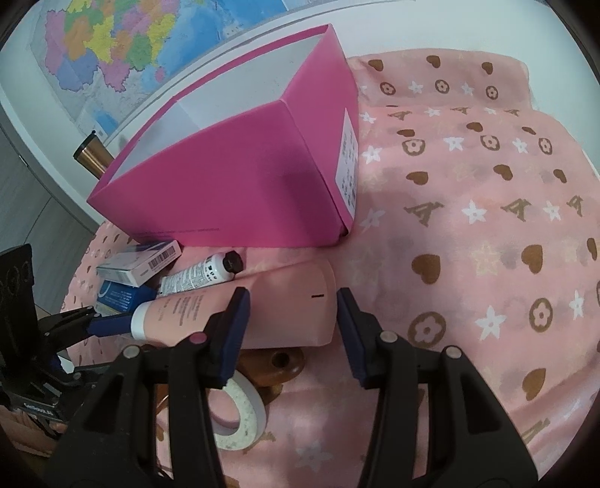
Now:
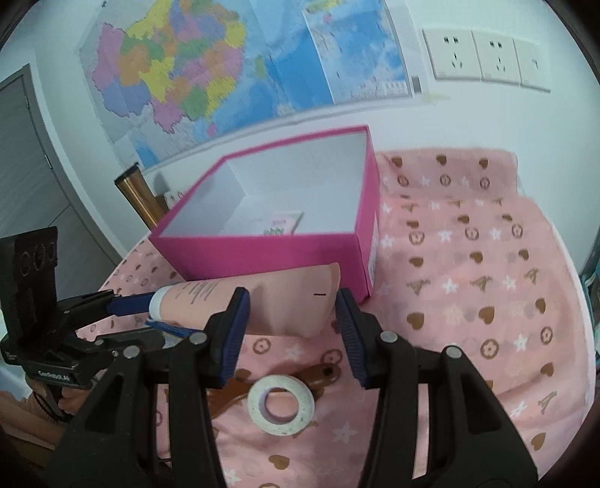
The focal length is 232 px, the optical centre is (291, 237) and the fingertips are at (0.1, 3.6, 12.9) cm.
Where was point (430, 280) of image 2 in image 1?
[442, 202]
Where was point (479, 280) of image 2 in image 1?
[513, 204]
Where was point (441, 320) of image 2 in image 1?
[468, 267]
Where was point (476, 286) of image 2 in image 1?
[511, 213]
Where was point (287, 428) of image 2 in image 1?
[230, 442]
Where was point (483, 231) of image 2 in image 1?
[504, 141]
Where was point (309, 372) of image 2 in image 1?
[256, 362]
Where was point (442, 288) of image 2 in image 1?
[463, 215]
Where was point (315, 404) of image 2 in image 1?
[266, 410]
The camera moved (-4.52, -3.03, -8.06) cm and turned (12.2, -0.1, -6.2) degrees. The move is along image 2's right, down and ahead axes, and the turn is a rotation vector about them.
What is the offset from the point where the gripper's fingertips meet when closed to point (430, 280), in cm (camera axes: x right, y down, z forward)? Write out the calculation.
Same point in image 1: (442, 202)
Lens distortion: too large to triangulate
Depth by eye ≈ 21.5 cm
Right of the camera ≈ 15.0 cm
Down from the camera ≈ 4.7 cm
From the fingertips = (right, down, depth) - fingertips = (15.0, 4.7, 21.5) - (0.1, 3.6, 12.9) = (14.9, 1.1, 8.6) cm
If I closed now, would that point be between the fingertips? no
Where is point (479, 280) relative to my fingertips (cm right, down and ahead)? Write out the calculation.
Same point in image 1: (513, 204)
Lens distortion: too large to triangulate
Depth by eye ≈ 18.6 cm
Right of the camera ≈ 20.4 cm
Down from the camera ≈ 4.7 cm
From the fingertips = (right, down, depth) - fingertips = (20.4, 4.7, 18.6) - (0.1, 3.6, 12.9) = (20.3, 1.1, 5.7) cm
If I closed now, would that point be between the fingertips? no
